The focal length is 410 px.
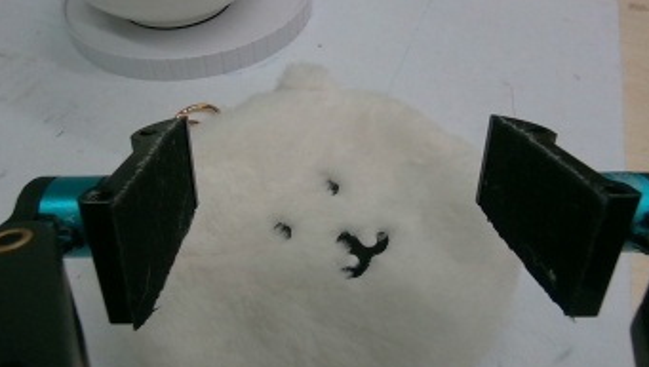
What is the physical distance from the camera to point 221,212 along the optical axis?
7.23 inches

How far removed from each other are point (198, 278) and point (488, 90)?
0.616ft

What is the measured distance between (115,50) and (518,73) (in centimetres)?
24.0

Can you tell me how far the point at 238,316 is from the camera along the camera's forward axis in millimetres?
157

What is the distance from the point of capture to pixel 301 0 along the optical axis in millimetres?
270

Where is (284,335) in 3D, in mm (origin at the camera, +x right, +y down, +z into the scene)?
(-15, 56, 153)

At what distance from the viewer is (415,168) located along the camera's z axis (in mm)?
198

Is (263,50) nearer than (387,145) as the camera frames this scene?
No

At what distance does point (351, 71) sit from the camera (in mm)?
247

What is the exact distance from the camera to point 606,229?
7.8 cm

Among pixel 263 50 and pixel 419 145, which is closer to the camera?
pixel 419 145

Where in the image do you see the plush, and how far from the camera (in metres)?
[349,259], 0.172 metres

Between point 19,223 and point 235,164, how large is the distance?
0.432 feet

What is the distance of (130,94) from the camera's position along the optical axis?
8.91 inches

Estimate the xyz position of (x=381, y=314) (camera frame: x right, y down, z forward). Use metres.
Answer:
(0.021, 0.049, 0.159)

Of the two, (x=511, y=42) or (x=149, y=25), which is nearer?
(x=149, y=25)

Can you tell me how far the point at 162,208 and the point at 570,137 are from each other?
213mm

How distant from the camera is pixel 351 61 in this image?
25.2 centimetres
